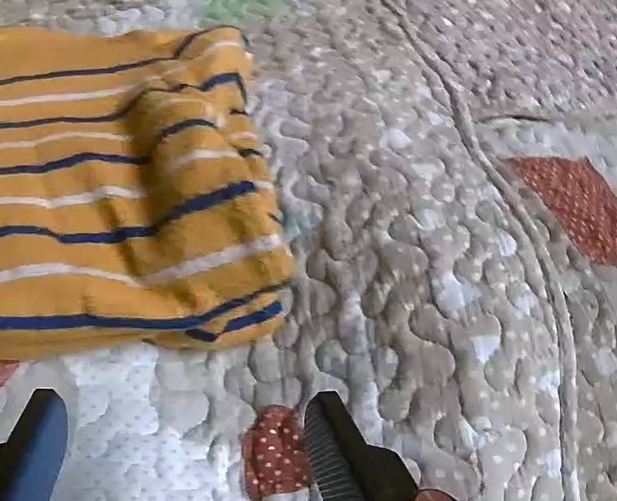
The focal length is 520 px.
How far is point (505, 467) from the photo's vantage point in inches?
6.87

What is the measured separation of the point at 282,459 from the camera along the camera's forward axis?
20.0 centimetres

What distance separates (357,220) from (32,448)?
0.187 metres

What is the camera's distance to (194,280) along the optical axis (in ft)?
0.605

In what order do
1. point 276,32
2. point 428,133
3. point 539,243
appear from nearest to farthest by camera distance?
point 539,243, point 428,133, point 276,32

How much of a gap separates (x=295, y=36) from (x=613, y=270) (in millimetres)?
282

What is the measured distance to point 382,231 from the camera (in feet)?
0.780

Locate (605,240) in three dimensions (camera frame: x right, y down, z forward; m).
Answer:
(0.157, -0.006, 0.237)

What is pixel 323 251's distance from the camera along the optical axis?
0.245 metres

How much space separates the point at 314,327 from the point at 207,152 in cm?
9.1

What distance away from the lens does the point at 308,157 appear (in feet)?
0.906

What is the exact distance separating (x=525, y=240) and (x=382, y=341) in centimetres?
8.3

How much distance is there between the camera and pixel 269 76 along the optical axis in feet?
1.113

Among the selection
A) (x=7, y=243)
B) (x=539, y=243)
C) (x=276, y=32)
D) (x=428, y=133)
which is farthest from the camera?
(x=276, y=32)

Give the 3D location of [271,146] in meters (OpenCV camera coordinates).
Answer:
(-0.020, -0.059, 0.287)

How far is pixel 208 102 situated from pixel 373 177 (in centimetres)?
8.9

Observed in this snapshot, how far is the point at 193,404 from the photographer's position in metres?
0.215

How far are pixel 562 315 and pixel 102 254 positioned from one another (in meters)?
0.194

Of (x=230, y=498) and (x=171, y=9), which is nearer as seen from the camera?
(x=230, y=498)

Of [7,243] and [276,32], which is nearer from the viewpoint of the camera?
[7,243]

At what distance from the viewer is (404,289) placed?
21.9 centimetres

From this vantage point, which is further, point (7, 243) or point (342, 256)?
point (342, 256)

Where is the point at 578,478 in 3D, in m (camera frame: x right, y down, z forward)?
(0.114, 0.087, 0.172)
